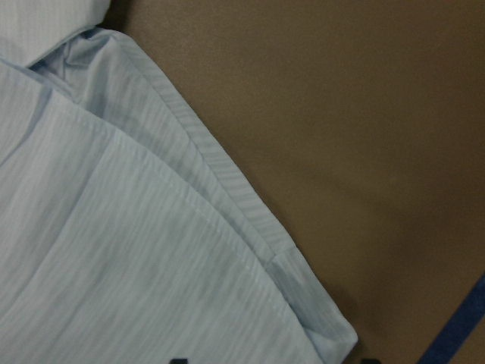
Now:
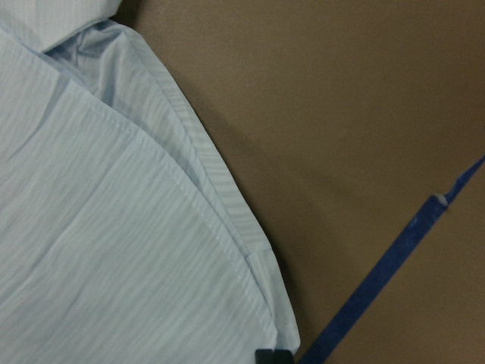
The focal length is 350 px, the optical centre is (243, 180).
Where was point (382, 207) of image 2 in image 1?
[443, 261]
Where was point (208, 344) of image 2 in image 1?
out of view
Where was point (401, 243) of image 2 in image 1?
[467, 303]
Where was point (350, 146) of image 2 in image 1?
[402, 191]
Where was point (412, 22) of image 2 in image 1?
[467, 50]
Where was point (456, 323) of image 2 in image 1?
out of view
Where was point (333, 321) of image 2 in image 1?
out of view
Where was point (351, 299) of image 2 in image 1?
out of view
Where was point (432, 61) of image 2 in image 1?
out of view
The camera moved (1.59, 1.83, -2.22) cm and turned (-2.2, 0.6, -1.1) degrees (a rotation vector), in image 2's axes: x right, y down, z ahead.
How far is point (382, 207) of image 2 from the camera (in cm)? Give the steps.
Same point in image 1: (443, 261)
Lens distortion: small
Without the rotation = (443, 261) rotated by (2.2, -0.6, 1.1) degrees = (435, 250)
Disparity in x = 435 - 382 = 53 px
Pixels from centre = 435 - 243 = 192 px
Depth = (focal length * move right - pixels from centre * move ahead) / disparity = (350 * 1.59 - 192 * (-2.22)) / 53 = (556.5 - (-426.24)) / 53 = 982.74 / 53 = 18.5 cm
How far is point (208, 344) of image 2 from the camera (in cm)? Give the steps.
Same point in image 1: out of view, so can't triangulate
Depth: about 17.8 cm
